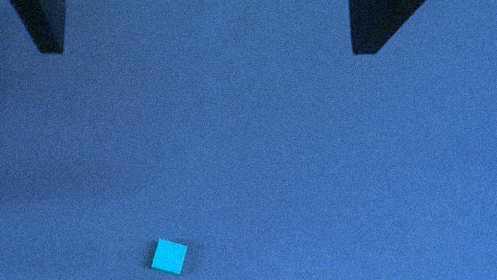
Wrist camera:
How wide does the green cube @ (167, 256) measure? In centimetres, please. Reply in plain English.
My estimate is 3.5 cm.
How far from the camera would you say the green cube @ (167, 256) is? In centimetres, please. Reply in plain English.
I'd say 57.3 cm.
